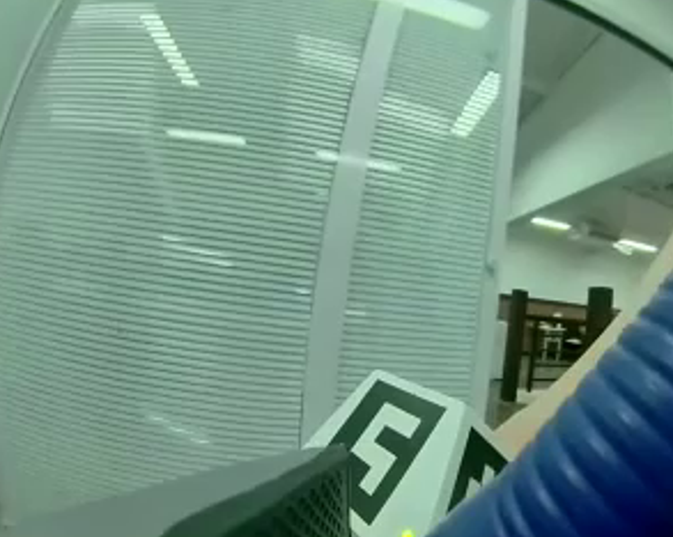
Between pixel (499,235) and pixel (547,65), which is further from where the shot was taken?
That would be pixel (547,65).
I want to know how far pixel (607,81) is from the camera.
It's 219.4 centimetres away.
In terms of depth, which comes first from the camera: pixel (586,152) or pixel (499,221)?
Pixel (499,221).
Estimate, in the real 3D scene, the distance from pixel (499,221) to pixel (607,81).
Looks like 265.6 centimetres.
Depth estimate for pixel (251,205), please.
It's roughly 100.7 centimetres from the lens.
